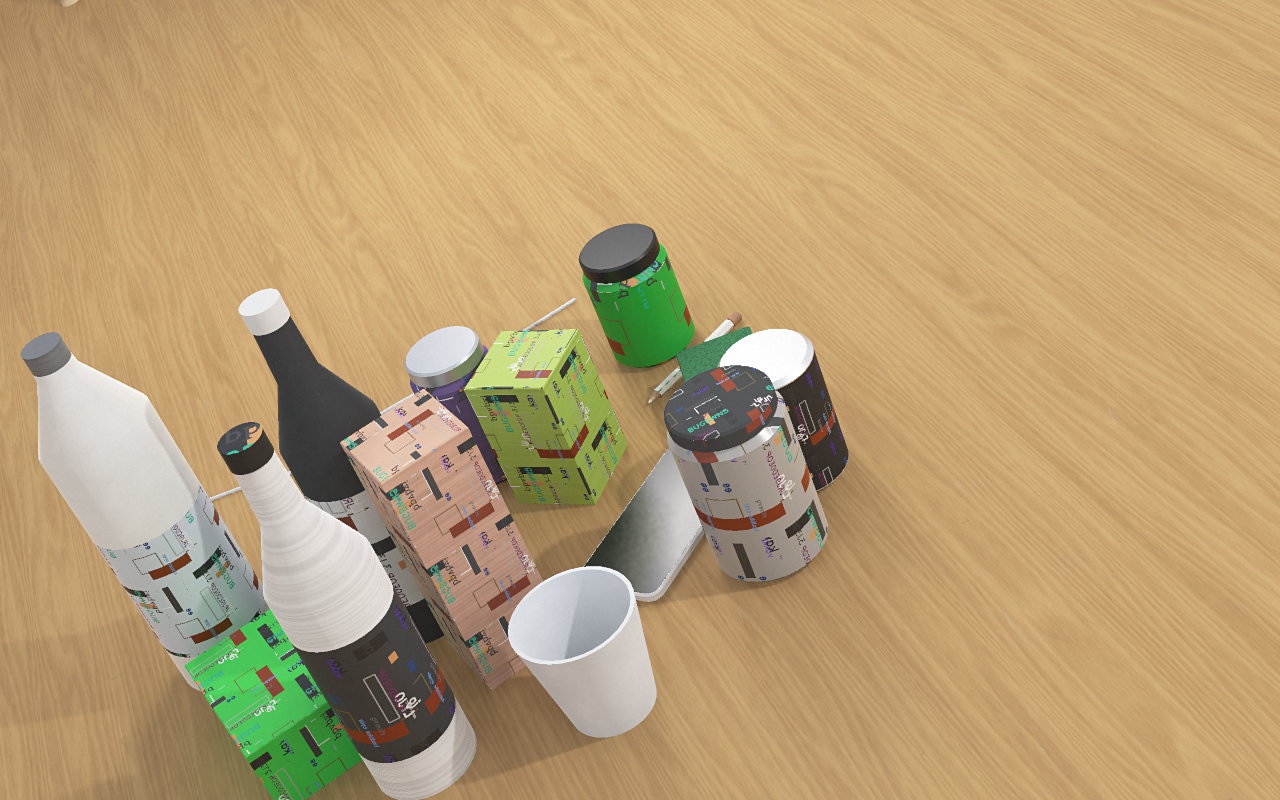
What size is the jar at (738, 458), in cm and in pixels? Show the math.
True size ≈ 15.7 cm
Edge pixels: (707, 370), (781, 577)
Apparent size = sqrt((781 - 707)^2 + (577 - 370)^2) = 220 px
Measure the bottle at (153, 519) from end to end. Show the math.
True size ≈ 27.1 cm
Edge pixels: (33, 339), (230, 634)
Apparent size = sqrt((230 - 33)^2 + (634 - 339)^2) = 355 px
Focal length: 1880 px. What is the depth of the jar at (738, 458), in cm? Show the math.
Depth = focal length * true size / apparent size = 1880 * 15.7 / 220 = 134.2 cm
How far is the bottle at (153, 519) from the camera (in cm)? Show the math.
Depth = focal length * true size / apparent size = 1880 * 27.1 / 355 = 143.5 cm
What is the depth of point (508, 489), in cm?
153.9
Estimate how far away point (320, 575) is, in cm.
118.5
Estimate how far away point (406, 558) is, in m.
1.34
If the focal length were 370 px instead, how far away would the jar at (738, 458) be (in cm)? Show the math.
Depth = focal length * true size / apparent size = 370 * 15.7 / 220 = 26.4 cm
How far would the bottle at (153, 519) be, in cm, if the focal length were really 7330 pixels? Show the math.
Depth = focal length * true size / apparent size = 7330 * 27.1 / 355 = 559.6 cm
